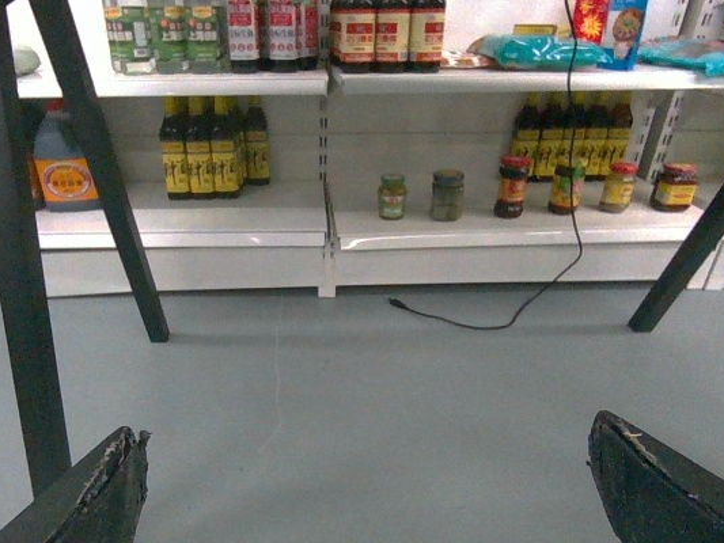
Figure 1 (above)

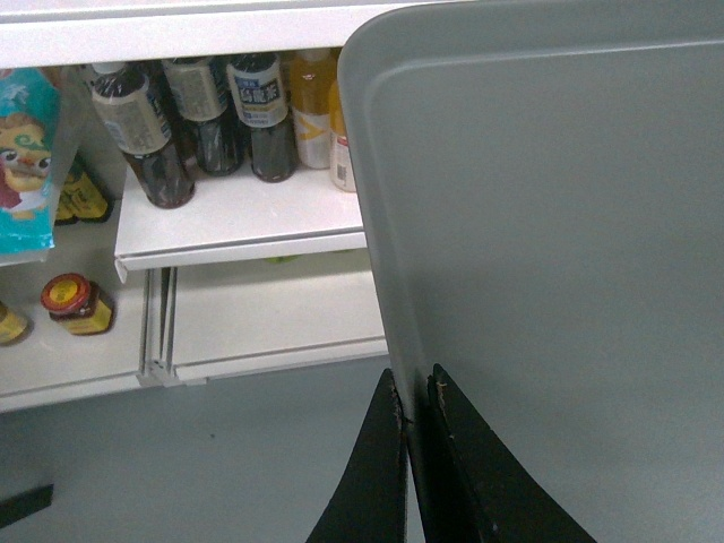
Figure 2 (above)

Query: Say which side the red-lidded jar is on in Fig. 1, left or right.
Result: right
